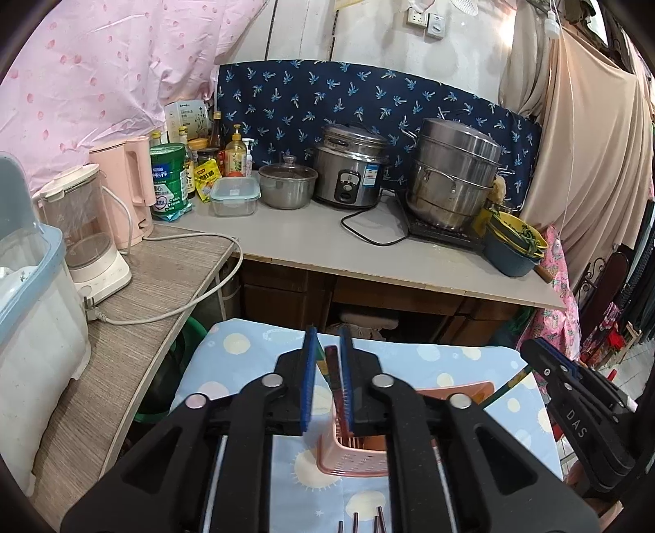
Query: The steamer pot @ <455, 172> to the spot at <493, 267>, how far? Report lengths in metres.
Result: Just about 0.332 meters.
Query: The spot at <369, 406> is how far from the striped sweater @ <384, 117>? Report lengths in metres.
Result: There isn't a striped sweater in this view.
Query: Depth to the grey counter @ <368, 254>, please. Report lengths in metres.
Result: Roughly 0.628 meters from the viewpoint.
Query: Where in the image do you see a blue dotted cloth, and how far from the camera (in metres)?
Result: <245, 361>, 0.377 meters
